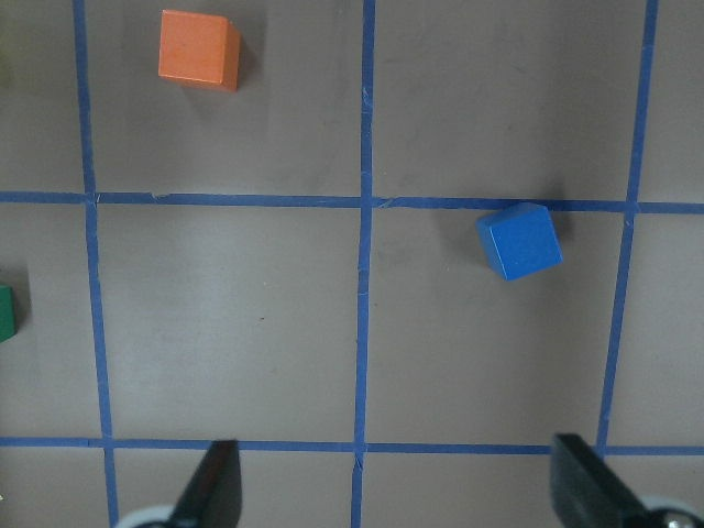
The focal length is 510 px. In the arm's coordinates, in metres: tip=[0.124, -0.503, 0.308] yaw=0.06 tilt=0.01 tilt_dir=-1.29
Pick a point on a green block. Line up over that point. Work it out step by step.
Green block: pixel (6, 292)
Going straight down, the gripper lands at: (367, 285)
Error right in the picture ≈ -0.328 m
Error up in the picture ≈ 0.002 m
Picture right, in the arm's axes = (cos(yaw), sin(yaw)) = (cos(0.06), sin(0.06)) = (0.998, 0.060)
Picture up, in the arm's axes = (-sin(yaw), cos(yaw)) = (-0.060, 0.998)
Move = error right × picture right + error up × picture up = -0.328 × (0.998, 0.060) + 0.002 × (-0.060, 0.998) = (-0.327, -0.018) m
Goal = tip + move = (0.124, -0.503) + (-0.327, -0.018) = (-0.203, -0.521) m
Distance to move = √((-0.327)² + (-0.018)²) = 0.327 m
Already lined up (within 0.02 m)? 0.327 ≥ 0.02, so no
